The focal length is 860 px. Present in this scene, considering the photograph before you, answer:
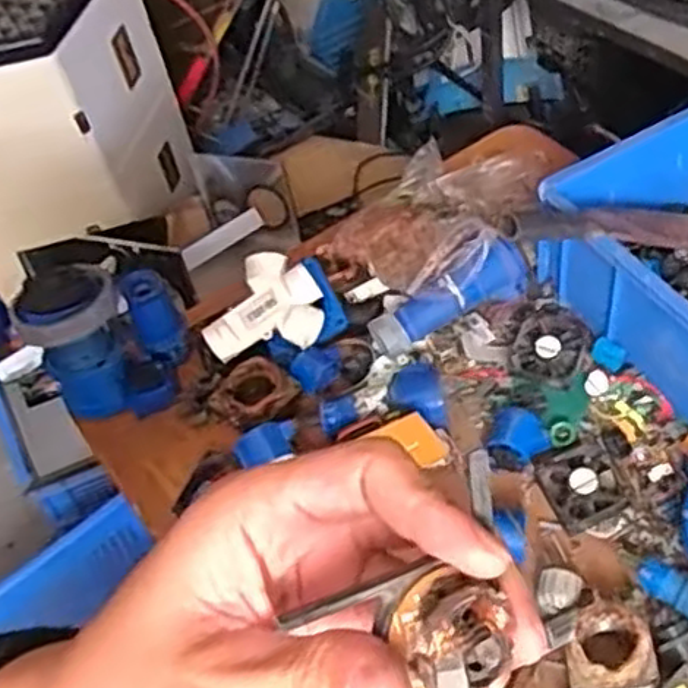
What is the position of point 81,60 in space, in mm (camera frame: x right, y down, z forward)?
(-402, -446, 1393)

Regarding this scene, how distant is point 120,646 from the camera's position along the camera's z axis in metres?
0.237

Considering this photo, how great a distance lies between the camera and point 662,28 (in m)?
1.197

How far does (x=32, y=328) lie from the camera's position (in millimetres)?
1008

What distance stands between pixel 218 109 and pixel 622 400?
4.612ft

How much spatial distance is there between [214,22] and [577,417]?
4.212 ft

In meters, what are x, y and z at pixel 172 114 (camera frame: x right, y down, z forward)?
(-0.330, -0.455, 1.738)

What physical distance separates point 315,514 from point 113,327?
2.857 feet

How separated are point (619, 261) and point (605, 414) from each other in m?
0.188

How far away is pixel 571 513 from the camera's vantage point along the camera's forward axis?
3.043 ft

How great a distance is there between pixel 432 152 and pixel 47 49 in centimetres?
58.7

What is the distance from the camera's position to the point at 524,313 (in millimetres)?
1077

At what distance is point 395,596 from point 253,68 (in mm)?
1984

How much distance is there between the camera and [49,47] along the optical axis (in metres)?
1.326

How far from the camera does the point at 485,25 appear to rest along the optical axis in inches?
71.26

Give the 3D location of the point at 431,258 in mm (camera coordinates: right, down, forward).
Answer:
(103, -100, 989)

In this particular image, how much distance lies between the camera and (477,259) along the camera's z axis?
104.0cm

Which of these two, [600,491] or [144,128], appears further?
[144,128]

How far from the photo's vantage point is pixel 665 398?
96.9 centimetres
